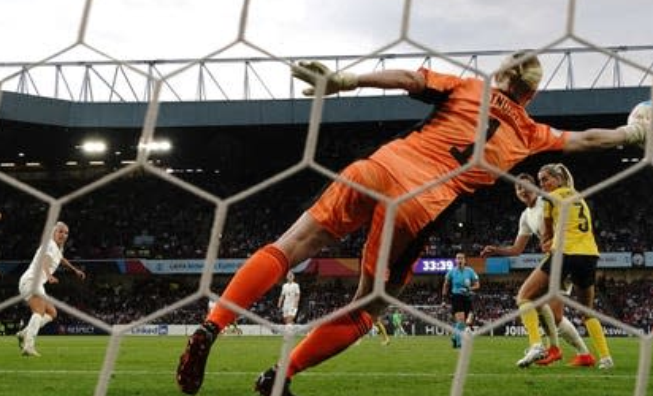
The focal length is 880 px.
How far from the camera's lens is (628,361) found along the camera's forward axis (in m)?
7.85

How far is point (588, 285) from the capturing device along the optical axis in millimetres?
6501

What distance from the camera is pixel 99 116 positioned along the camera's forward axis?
83.2ft

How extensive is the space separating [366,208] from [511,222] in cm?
2445

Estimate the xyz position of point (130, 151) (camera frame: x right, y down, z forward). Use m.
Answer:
(-6.18, -1.48, 27.43)

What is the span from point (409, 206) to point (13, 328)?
2317 cm

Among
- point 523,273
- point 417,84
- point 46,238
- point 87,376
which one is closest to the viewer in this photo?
point 46,238

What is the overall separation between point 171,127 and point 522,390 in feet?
73.3

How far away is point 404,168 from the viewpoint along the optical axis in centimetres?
313

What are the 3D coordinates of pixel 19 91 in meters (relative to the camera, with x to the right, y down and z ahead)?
(-8.30, -2.90, 23.41)

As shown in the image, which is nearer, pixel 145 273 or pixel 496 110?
pixel 496 110

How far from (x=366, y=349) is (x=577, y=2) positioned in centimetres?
935

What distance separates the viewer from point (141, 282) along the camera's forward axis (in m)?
29.8

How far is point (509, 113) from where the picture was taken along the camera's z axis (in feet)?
10.7

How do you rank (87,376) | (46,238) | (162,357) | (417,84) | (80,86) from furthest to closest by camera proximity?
(80,86), (162,357), (87,376), (417,84), (46,238)

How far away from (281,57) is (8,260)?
1086 inches

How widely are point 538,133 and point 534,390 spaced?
1.91 meters

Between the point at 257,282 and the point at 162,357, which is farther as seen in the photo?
the point at 162,357

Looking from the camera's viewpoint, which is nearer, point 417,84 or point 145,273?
point 417,84

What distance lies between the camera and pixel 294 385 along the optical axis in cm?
491

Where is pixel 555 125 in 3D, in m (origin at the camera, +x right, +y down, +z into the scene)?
(6.92, -2.19, 26.74)

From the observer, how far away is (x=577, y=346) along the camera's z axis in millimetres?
6817

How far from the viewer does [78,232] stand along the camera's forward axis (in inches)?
1121
